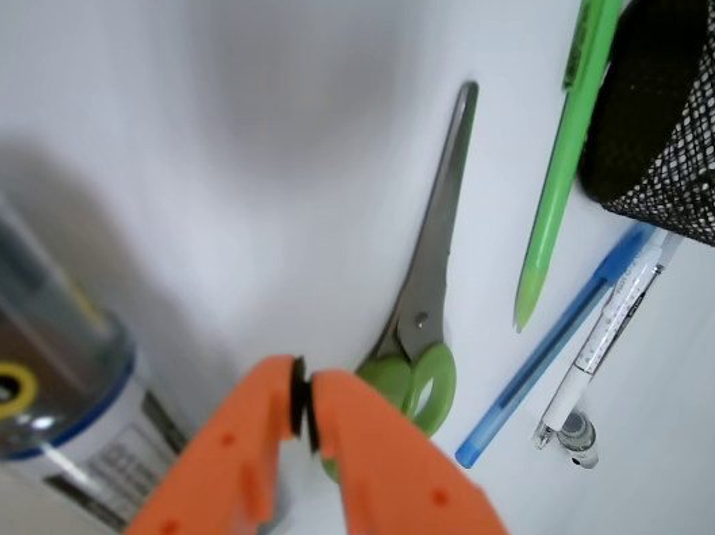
Prompt: How far does the scissors near (431, 260) sit from the spot at (687, 18) (m)?
Response: Approximately 0.099 m

Prompt: Report the depth value at the spot at (238, 316). I need it in m.
Response: Approximately 0.093 m

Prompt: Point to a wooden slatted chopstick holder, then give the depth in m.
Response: I don't see the wooden slatted chopstick holder anywhere in the frame.

